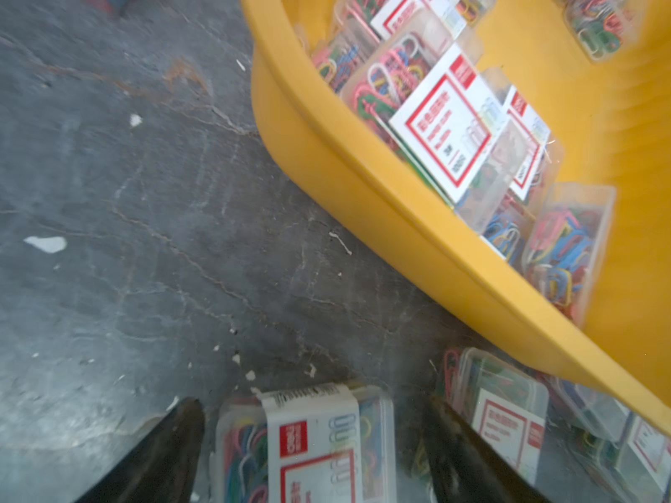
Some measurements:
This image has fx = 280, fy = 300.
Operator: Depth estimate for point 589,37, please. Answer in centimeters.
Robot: About 23.5 centimetres
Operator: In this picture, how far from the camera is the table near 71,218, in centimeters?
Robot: About 9.6 centimetres
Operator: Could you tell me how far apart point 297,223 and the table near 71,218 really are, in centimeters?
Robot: About 8.8 centimetres
